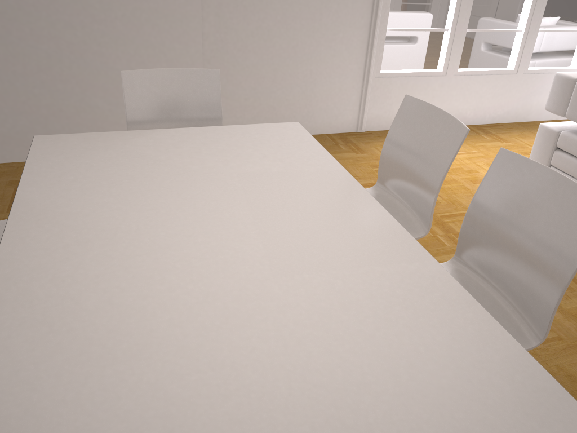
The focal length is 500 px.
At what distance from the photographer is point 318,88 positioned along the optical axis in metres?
4.24

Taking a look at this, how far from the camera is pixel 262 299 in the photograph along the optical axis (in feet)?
4.15

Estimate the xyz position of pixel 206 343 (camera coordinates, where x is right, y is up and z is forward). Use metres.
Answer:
(-0.18, -0.31, 1.12)

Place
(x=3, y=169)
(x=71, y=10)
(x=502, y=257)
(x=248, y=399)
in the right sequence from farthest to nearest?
(x=3, y=169)
(x=71, y=10)
(x=502, y=257)
(x=248, y=399)

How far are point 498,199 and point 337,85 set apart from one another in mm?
2759

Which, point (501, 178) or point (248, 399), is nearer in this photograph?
point (248, 399)

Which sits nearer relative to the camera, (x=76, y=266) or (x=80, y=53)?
(x=76, y=266)

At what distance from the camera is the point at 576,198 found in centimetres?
150

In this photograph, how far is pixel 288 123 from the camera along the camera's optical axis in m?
2.47

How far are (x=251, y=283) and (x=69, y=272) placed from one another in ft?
1.58

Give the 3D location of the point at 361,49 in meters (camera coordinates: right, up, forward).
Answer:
(0.61, 1.31, 4.20)

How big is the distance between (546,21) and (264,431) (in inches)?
197

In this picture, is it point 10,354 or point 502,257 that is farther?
point 502,257

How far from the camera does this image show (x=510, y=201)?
67.0 inches

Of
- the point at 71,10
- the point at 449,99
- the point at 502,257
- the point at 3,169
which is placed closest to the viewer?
the point at 502,257

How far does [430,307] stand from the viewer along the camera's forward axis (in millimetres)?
1277

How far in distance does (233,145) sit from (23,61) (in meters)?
2.01

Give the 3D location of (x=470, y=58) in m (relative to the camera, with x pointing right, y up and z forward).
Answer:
(1.69, 1.36, 4.63)

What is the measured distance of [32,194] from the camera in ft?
5.51

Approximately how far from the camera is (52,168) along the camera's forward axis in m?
1.86

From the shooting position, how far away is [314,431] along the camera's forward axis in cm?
94

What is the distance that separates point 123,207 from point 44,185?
0.34 meters

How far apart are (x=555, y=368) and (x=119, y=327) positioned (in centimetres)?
183
